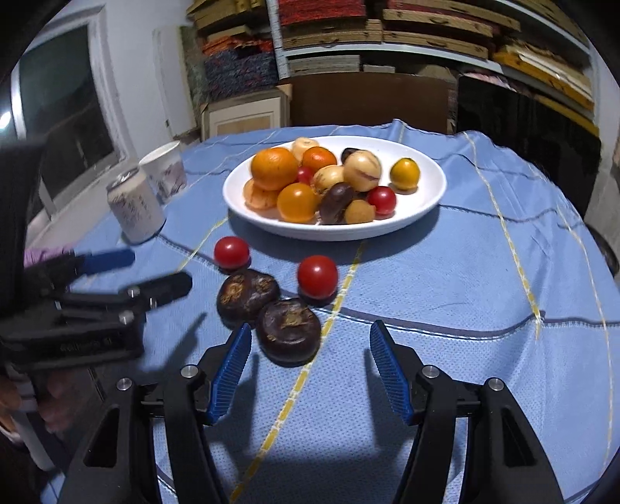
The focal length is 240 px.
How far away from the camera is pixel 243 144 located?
1.651ft

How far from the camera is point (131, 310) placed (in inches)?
3.45

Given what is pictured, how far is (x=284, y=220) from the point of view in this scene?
233 mm

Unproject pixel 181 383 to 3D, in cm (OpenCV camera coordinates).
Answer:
(-4.4, 4.0, 6.5)

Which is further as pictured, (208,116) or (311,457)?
(208,116)

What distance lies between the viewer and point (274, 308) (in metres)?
0.14

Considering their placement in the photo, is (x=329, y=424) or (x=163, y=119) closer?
(x=329, y=424)

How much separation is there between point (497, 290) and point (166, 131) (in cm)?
164.9

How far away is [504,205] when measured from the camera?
0.766ft

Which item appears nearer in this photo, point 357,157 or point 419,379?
point 419,379

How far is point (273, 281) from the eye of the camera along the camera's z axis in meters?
0.16

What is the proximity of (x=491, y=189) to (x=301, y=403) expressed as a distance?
35.9cm

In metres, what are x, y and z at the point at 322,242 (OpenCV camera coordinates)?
(0.010, -0.019, 0.215)

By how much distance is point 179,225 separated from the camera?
10.63 inches

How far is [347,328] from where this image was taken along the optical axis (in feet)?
0.50

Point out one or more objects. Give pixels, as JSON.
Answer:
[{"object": "plate", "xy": [407, 205]}]

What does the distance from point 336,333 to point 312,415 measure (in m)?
0.06

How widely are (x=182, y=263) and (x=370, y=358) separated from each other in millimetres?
195
